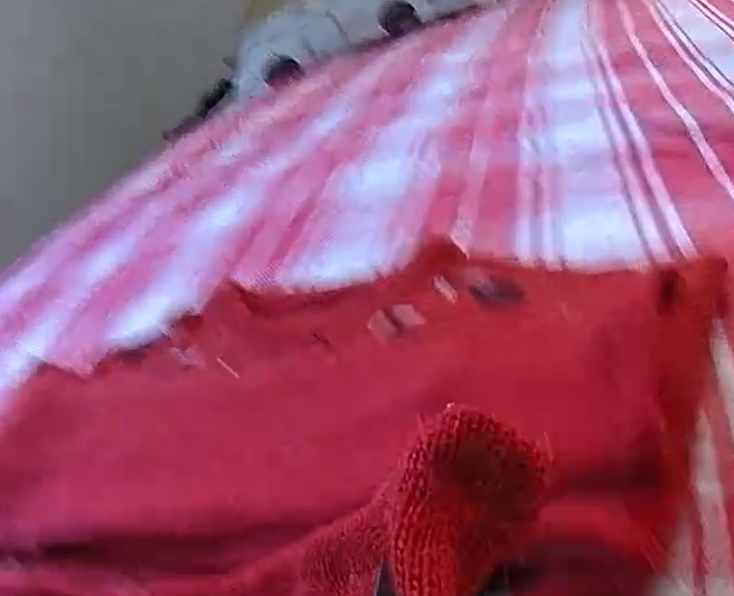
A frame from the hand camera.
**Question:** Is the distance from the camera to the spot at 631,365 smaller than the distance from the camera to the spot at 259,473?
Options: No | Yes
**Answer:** Yes

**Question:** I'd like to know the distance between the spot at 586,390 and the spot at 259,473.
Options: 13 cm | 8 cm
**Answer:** 13 cm

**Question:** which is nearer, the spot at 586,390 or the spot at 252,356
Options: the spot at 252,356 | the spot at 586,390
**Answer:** the spot at 586,390

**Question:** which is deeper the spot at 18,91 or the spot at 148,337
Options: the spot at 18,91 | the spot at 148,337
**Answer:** the spot at 18,91

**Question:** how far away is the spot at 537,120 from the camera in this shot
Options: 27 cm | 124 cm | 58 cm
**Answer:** 58 cm

